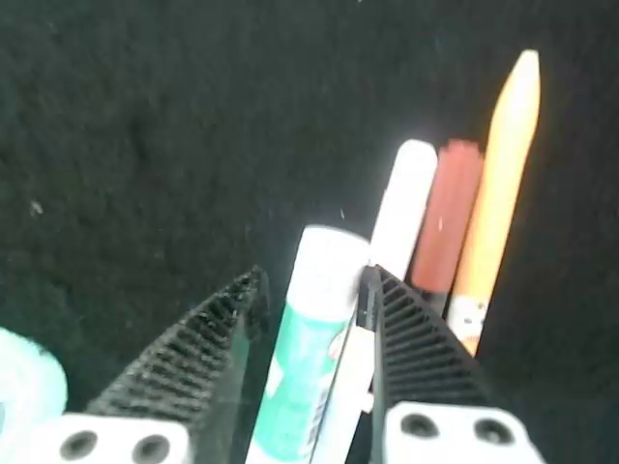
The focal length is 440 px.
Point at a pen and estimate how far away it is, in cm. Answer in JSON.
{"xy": [402, 208], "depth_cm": 12.8}
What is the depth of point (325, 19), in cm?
12.0
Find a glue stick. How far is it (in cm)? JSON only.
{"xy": [305, 366], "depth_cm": 12.6}
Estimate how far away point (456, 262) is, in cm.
13.2
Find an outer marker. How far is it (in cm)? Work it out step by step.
Position in the image: (503, 164)
Edge pixels: (476, 195), (515, 205)
Apparent size = √((515 − 476)² + (205 − 195)²) = 40 px
Real size ≈ 1.2 cm
Depth = focal length × real size ÷ apparent size = 440 × 1.2 ÷ 40 = 13.2 cm
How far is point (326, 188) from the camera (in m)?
0.132
